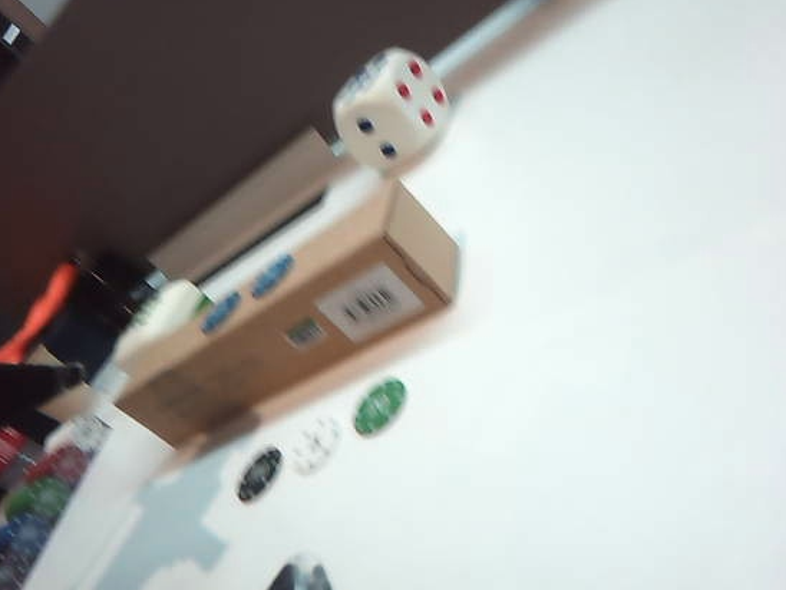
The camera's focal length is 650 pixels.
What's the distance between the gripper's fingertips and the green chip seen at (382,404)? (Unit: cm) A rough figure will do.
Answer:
28 cm.
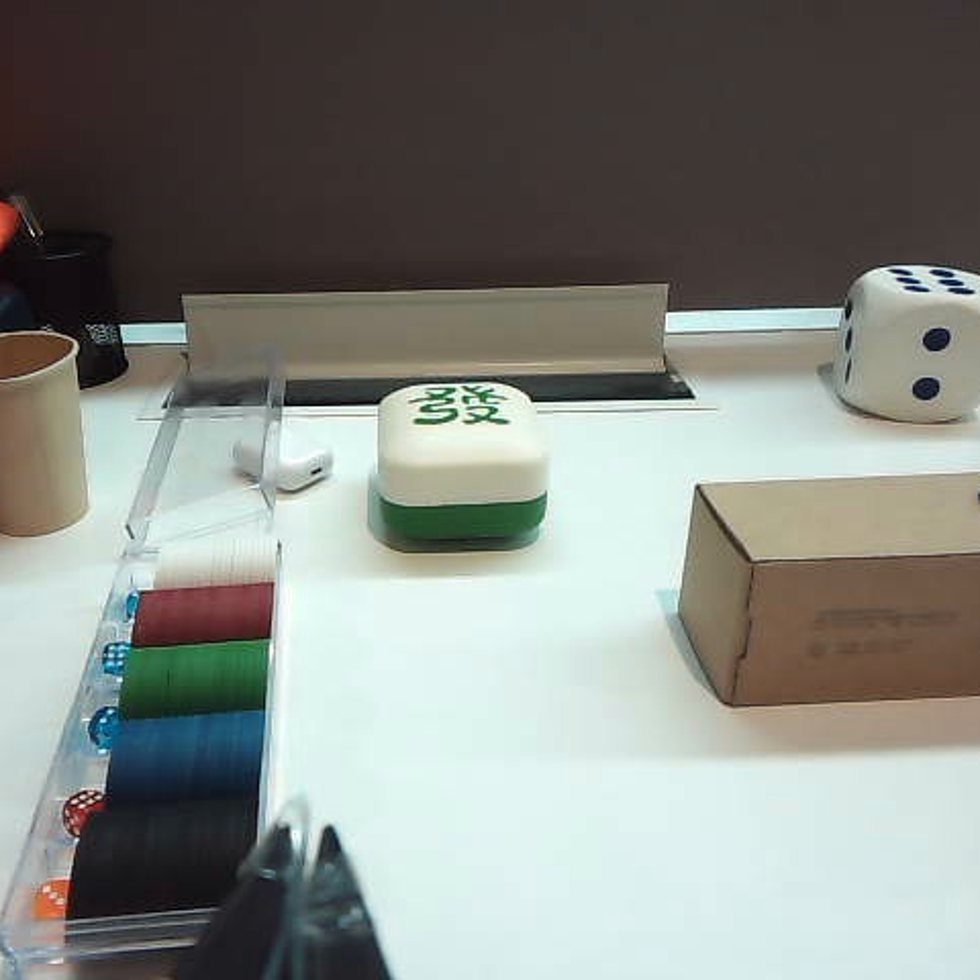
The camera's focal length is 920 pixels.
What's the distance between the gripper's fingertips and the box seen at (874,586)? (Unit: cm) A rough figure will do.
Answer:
31 cm.
